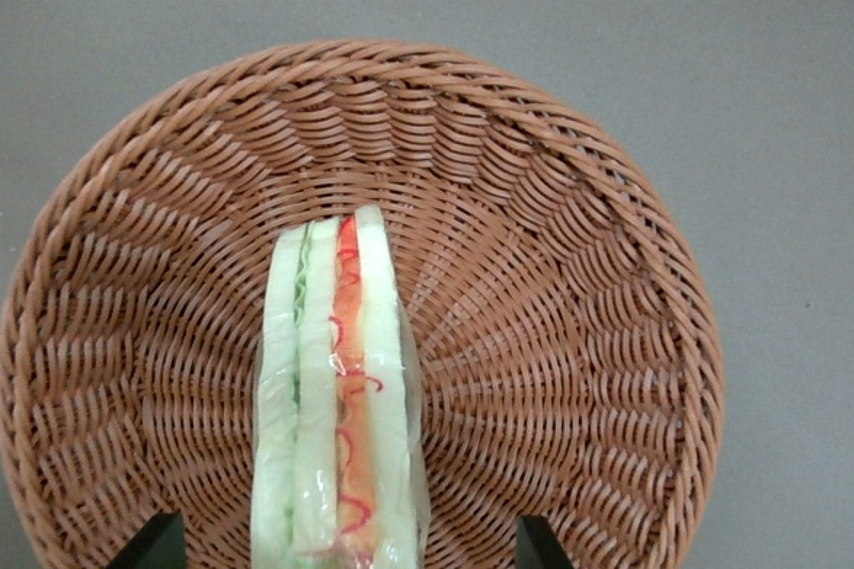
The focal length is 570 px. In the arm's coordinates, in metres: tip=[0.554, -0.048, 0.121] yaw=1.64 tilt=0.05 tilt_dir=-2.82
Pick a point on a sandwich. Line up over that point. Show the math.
Sandwich: pixel (336, 424)
Spot straight below the gripper: (354, 524)
Error right in the picture ≈ -0.005 m
Error up in the picture ≈ 0.026 m
Picture right, in the arm's axes = (cos(yaw), sin(yaw)) = (cos(1.64), sin(1.64)) = (-0.069, 0.998)
Picture up, in the arm's axes = (-sin(yaw), cos(yaw)) = (-0.998, -0.069)
Move = error right × picture right + error up × picture up = -0.005 × (-0.069, 0.998) + 0.026 × (-0.998, -0.069) = (-0.026, -0.007) m
Target = tip + move = (0.554, -0.048) + (-0.026, -0.007) = (0.528, -0.055) m
Distance to move = √((-0.026)² + (-0.007)²) = 0.027 m
Lined up before the move (within 0.02 m)? 0.027 ≥ 0.02, so no
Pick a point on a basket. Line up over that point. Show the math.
Basket: pixel (582, 352)
Spot straight below the gripper: (354, 524)
Error right in the picture ≈ 0.100 m
Error up in the picture ≈ 0.033 m
Picture right, in the arm's axes = (cos(yaw), sin(yaw)) = (cos(1.64), sin(1.64)) = (-0.069, 0.998)
Picture up, in the arm's axes = (-sin(yaw), cos(yaw)) = (-0.998, -0.069)
Move = error right × picture right + error up × picture up = 0.100 × (-0.069, 0.998) + 0.033 × (-0.998, -0.069) = (-0.040, 0.098) m
Target = tip + move = (0.554, -0.048) + (-0.040, 0.098) = (0.514, 0.050) m
Distance to move = √((-0.040)² + 0.098²) = 0.106 m
Lined up before the move (within 0.02 m)? 0.106 ≥ 0.02, so no
